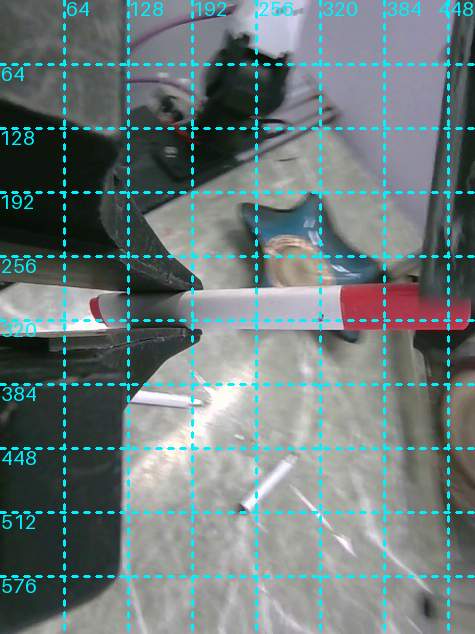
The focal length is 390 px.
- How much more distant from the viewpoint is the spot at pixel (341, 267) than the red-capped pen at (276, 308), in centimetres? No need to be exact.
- 43 centimeters
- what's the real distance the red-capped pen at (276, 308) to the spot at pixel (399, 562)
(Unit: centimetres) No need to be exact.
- 45 centimeters
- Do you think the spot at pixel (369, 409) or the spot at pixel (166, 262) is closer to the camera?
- the spot at pixel (166, 262)
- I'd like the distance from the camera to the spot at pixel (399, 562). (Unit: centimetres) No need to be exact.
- 43 centimeters
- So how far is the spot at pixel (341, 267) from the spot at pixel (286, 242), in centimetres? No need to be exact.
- 9 centimeters
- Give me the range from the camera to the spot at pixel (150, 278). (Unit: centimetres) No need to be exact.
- 10 centimeters
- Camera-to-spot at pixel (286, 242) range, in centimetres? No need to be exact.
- 52 centimeters
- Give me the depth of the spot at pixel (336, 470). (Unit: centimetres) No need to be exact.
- 44 centimeters
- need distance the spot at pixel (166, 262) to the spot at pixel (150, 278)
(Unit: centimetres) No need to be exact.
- 1 centimeter
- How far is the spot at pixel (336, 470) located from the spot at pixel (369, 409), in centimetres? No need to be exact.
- 9 centimeters
